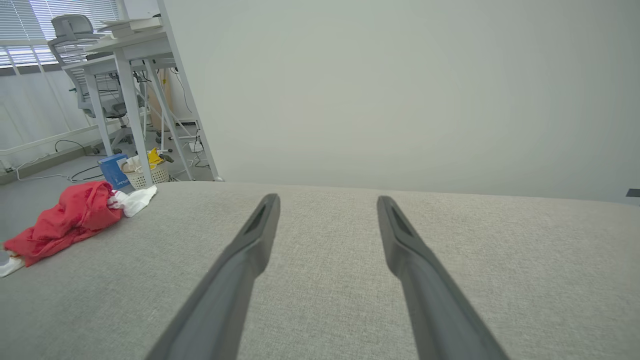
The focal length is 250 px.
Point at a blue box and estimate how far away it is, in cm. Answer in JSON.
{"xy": [110, 164], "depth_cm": 155.1}
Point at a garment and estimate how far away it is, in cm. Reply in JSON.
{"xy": [78, 218], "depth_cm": 39.6}
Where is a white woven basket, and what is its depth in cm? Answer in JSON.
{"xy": [158, 171], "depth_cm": 148.3}
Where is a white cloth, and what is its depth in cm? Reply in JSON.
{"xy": [132, 203], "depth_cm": 47.3}
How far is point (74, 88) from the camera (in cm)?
235.4
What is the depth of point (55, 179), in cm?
197.3
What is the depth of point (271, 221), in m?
0.097
